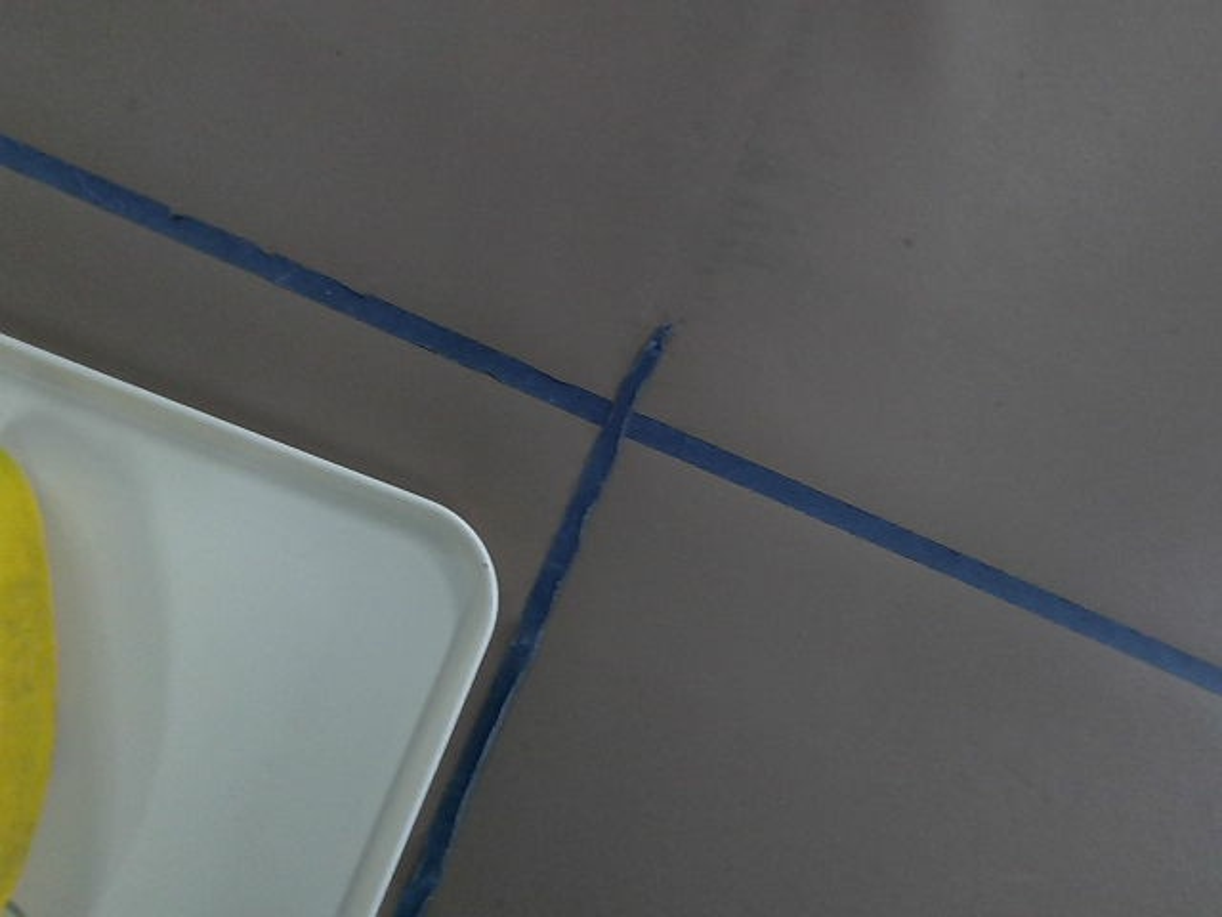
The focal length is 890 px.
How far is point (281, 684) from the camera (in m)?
0.285
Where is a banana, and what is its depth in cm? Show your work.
Position in the image: (27, 619)
Opposite edges: (28, 486), (28, 853)
Size in pixels = 853 - 486 = 367 px
True size: about 11.1 cm
Distance = focal length * true size / size in pixels = 890 * 11.1 / 367 = 26.9 cm
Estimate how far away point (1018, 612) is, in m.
0.336
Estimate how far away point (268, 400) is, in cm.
29.8
